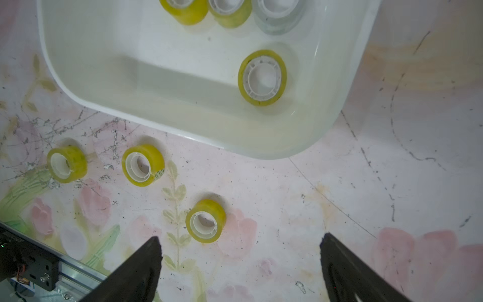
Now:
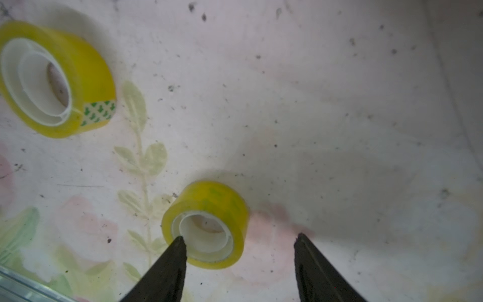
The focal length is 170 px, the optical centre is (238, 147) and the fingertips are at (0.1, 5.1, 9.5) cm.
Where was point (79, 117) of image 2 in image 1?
[153, 177]
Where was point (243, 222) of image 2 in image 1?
[222, 218]
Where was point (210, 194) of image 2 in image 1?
[206, 204]
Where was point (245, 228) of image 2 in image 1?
[224, 221]
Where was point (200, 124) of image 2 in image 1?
[199, 175]
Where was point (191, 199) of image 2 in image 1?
[198, 206]
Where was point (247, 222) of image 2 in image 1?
[224, 219]
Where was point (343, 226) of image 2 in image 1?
[268, 217]
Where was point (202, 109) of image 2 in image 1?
[200, 169]
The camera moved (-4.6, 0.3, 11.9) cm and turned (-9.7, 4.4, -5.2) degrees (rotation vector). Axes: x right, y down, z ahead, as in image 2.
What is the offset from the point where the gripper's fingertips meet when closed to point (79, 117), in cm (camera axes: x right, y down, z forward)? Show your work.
Same point in image 1: (153, 177)
Lens distortion: small
Corrected for the turn = (153, 177) rotated by (9.7, -4.4, 5.2) degrees = (136, 140)
Parallax in x = 136 - 79 = 57 px
Pixels from centre = 136 - 238 = -102 px
Depth = (focal length * move right - pixels from centre * move ahead) / parallax = (170 * (-4.6) - (-102) * 11.9) / 57 = (-782 - (-1213.8)) / 57 = 431.8 / 57 = 7.6 cm
Right of the camera = (x - centre x) * depth / focal length = (79 - 238) * 7.6 / 170 = -7.1 cm
Down from the camera = (y - centre y) * depth / focal length = (117 - 147) * 7.6 / 170 = -1.3 cm
Offset = (right, down, depth) - fingertips = (-7.1, -1.3, 7.6) - (0.1, 5.1, 9.5) = (-7.2, -6.4, -1.9) cm
Between the fingers? no
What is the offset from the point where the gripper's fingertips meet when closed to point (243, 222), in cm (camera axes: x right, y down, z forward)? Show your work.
Same point in image 1: (222, 218)
Lens distortion: small
Corrected for the turn = (222, 218) rotated by (9.7, -4.4, 5.2) degrees = (205, 185)
Parallax in x = 205 - 243 = -38 px
Pixels from centre = 205 - 238 = -33 px
Depth = (focal length * move right - pixels from centre * move ahead) / parallax = (170 * (-4.6) - (-33) * 11.9) / (-38) = (-782 - (-392.7)) / (-38) = -389.3 / (-38) = 10.2 cm
Right of the camera ~ 0.3 cm
Down from the camera ~ 4.2 cm
Offset = (right, down, depth) - fingertips = (0.3, 4.2, 10.2) - (0.1, 5.1, 9.5) = (0.2, -0.9, 0.7) cm
Between the fingers? maybe
